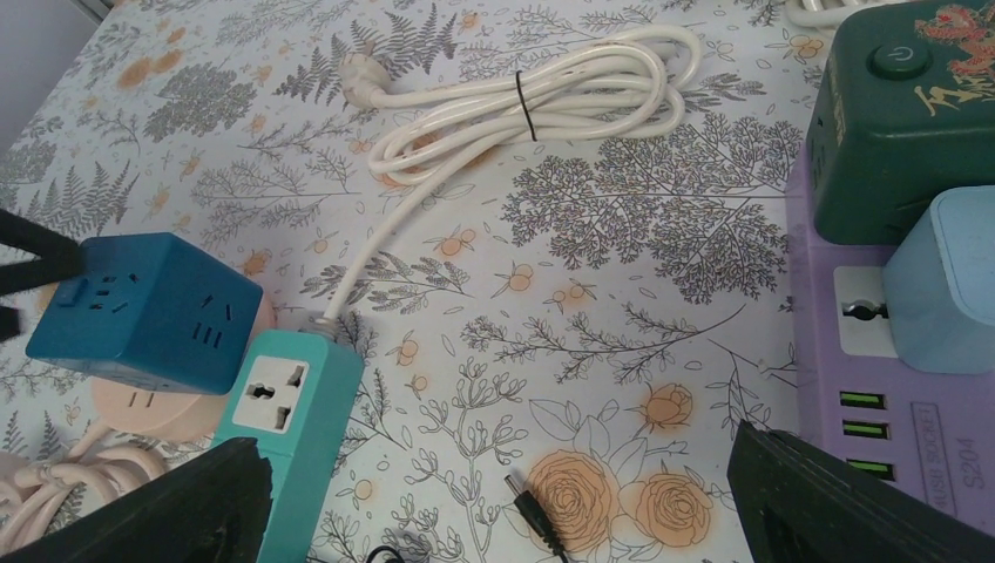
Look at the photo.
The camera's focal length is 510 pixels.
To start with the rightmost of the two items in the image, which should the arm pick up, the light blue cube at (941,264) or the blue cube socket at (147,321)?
the light blue cube
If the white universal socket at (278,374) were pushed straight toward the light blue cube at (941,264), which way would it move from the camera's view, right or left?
right
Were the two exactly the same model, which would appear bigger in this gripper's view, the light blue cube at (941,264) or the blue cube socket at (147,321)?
the light blue cube
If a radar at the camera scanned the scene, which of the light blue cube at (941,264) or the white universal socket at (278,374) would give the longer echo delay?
the white universal socket
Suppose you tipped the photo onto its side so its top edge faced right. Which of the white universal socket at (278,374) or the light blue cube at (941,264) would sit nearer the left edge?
the white universal socket
